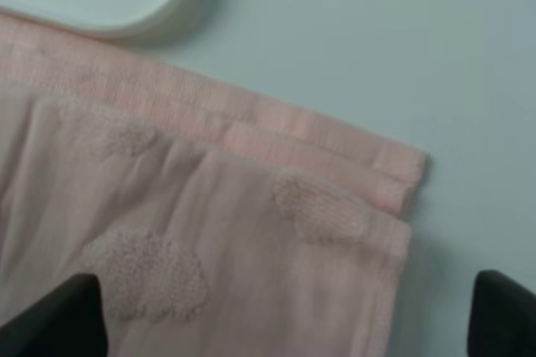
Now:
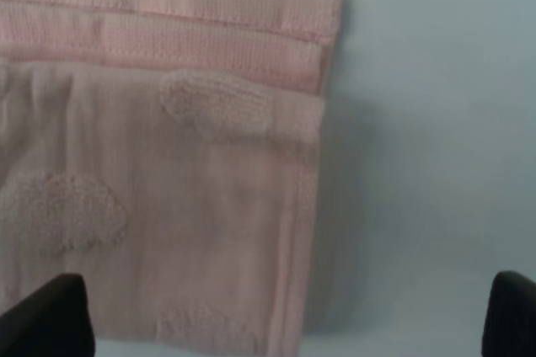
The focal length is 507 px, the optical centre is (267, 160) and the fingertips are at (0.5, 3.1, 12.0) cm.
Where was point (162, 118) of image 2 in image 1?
[269, 206]
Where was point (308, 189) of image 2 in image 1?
[386, 306]
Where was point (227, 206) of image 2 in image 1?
[303, 306]
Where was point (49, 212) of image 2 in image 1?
[136, 270]
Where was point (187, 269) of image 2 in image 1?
out of view
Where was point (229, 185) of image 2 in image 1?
[309, 285]
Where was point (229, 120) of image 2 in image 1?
[329, 220]
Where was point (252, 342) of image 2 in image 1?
out of view
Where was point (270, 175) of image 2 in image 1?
[352, 282]
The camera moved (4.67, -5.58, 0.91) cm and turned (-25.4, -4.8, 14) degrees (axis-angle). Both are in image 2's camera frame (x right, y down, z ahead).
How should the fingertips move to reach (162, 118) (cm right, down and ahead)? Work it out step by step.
Match in image 1: (269, 206)
Lens distortion: small
Corrected for the turn = (269, 206) rotated by (25.4, 4.8, -14) degrees = (296, -32)
Parallax in y = -32 - 118 = -150 px
Pixels from centre = -32 - 160 = -192 px
Depth = (focal length · move down - pixels from centre · move ahead) / parallax = (507 · (-5.58) - (-192) · 0.91) / (-150) = (-2829.06 - (-174.72)) / (-150) = -2654.34 / (-150) = 17.7 cm
Right of the camera = (x - centre x) · depth / focal length = (162 - 267) · 17.7 / 507 = -3.7 cm
Down from the camera = (y - centre y) · depth / focal length = (118 - 160) · 17.7 / 507 = -1.5 cm
Offset = (right, down, depth) - fingertips = (-3.7, -1.5, 17.7) - (0.5, 3.1, 12.0) = (-4.2, -4.6, 5.7) cm
Between the fingers? no
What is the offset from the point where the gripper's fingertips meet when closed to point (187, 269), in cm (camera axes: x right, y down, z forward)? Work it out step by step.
Match in image 1: out of view, so can't triangulate
Depth by eye ≈ 18.3 cm
Right of the camera = (x - centre x) · depth / focal length = (187 - 267) · 18.3 / 507 = -2.9 cm
Down from the camera = (y - centre y) · depth / focal length = (269 - 160) · 18.3 / 507 = 3.9 cm
Offset = (right, down, depth) - fingertips = (-2.9, 3.9, 18.3) - (0.5, 3.1, 12.0) = (-3.4, 0.8, 6.3) cm
Between the fingers? no
